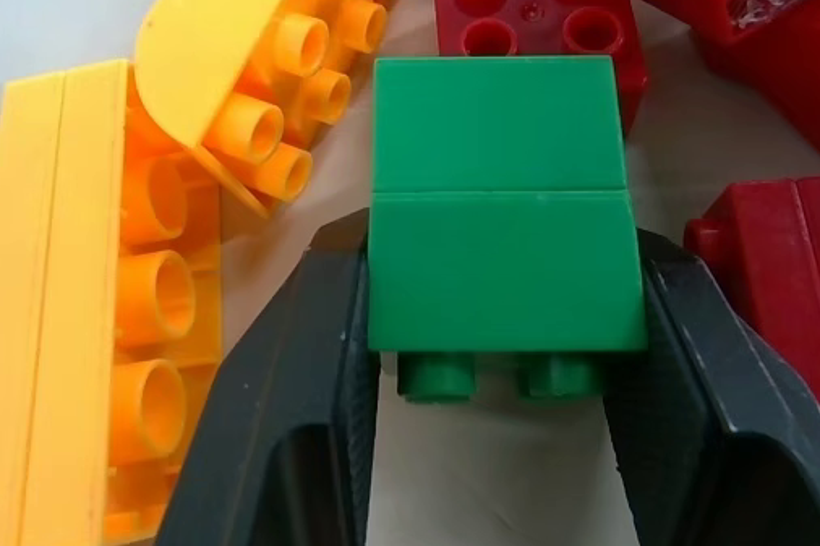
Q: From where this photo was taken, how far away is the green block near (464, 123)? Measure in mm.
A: It's about 86 millimeters away.
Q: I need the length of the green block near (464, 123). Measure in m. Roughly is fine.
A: I'd guess 0.03 meters.
